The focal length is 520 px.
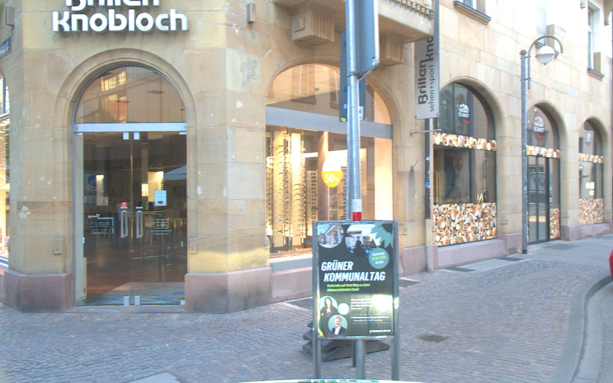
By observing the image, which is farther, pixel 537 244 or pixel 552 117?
pixel 552 117

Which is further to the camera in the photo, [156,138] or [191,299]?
[156,138]

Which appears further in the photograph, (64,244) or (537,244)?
(537,244)

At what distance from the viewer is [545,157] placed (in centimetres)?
1483

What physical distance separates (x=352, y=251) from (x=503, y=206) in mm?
9092

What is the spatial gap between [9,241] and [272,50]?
203 inches

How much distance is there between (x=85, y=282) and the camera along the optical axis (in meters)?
7.17

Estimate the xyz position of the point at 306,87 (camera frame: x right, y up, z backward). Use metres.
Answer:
(-0.11, 1.90, -10.20)

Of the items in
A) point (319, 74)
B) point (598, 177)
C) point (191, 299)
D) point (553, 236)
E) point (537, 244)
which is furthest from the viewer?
point (598, 177)

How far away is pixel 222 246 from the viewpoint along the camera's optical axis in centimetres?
641

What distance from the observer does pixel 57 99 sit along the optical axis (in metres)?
6.45

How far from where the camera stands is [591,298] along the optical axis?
7.59 m

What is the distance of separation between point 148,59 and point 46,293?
3.06m

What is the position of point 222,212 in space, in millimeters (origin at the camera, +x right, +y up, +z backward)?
(-1116, -283, -6438)

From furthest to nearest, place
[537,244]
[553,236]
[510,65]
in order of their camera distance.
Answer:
[553,236] → [537,244] → [510,65]

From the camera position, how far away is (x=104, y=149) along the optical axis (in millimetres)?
22874

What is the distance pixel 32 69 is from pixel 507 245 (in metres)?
10.2

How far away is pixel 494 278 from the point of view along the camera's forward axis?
8888 millimetres

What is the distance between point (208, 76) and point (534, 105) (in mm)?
9866

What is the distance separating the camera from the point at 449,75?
1031cm

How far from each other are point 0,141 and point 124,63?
15.0 ft

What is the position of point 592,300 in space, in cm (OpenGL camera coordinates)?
(409, -156, -751)

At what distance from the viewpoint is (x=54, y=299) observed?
6.37 metres
